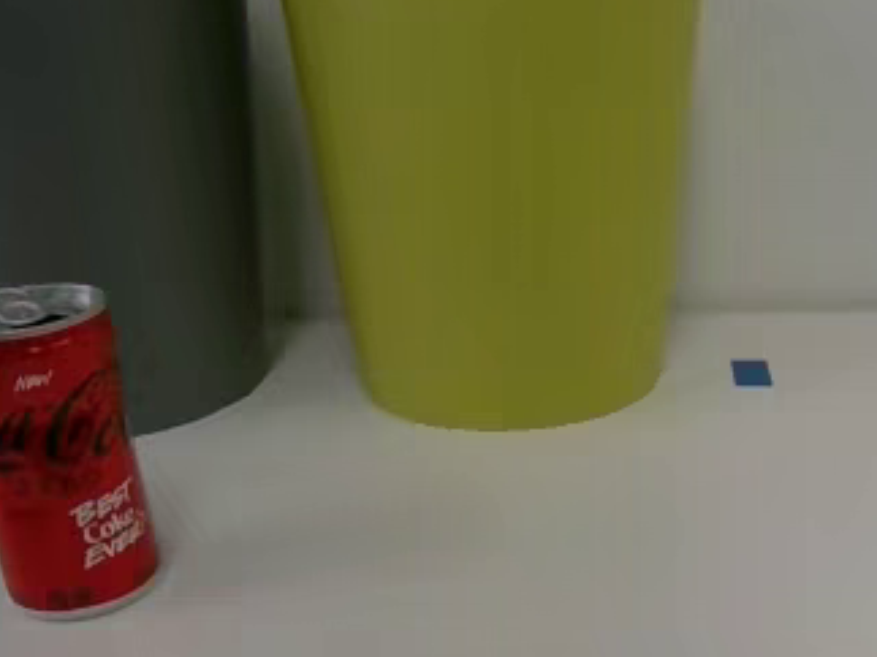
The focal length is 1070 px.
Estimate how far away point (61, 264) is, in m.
0.46
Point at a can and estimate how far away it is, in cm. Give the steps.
Location: (42, 405)
Edge pixels: (15, 287), (81, 615)
Size in pixels = √((81 - 15)² + (615 - 287)²) = 335 px
Actual size ≈ 11.2 cm
Distance from the camera = focal length × actual size / size in pixels = 1070 × 11.2 / 335 = 35.8 cm
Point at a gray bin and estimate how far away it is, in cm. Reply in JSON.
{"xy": [36, 90], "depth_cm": 42.0}
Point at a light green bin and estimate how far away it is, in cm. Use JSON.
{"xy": [498, 126], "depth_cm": 43.0}
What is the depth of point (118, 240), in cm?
46.3
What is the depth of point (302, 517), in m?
0.43
